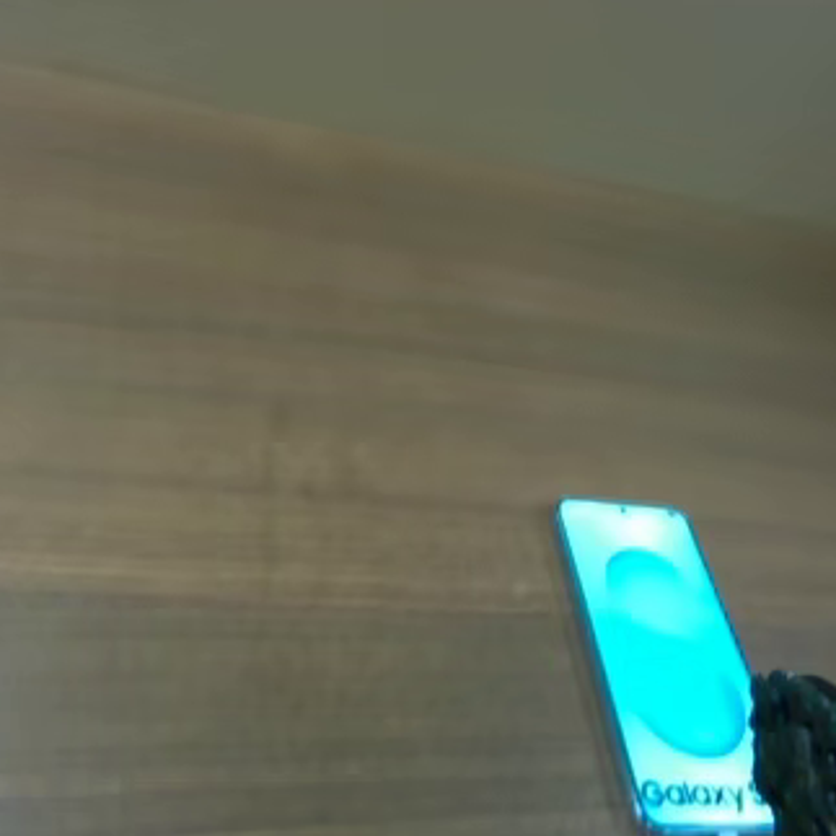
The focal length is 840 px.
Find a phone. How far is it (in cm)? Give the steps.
Pixel: (650, 604)
Edges: (628, 502), (713, 831)
Apparent size = √((713 - 628)² + (831 - 502)²) = 340 px
True size ≈ 14.4 cm
Depth = focal length × true size / apparent size = 840 × 14.4 / 340 = 35.6 cm
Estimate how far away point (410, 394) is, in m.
0.421
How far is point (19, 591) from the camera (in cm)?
29.1
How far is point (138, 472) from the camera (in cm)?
34.1
